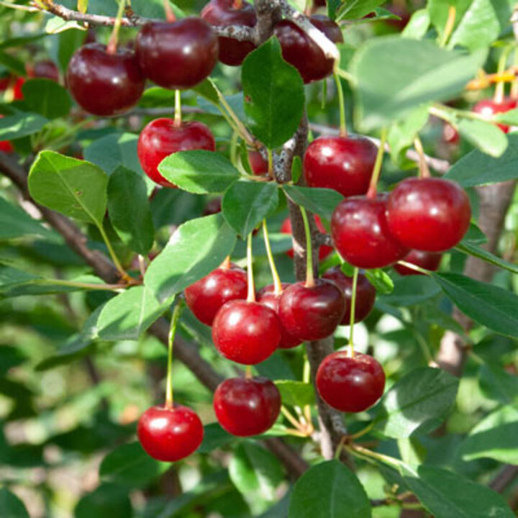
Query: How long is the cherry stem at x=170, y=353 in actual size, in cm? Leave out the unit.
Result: 3.4
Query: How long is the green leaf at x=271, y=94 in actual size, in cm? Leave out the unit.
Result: 2.6
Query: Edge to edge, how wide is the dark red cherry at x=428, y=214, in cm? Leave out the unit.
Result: 1.8
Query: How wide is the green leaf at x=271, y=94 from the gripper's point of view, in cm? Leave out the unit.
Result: 1.5
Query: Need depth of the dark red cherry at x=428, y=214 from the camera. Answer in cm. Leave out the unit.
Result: 26.9
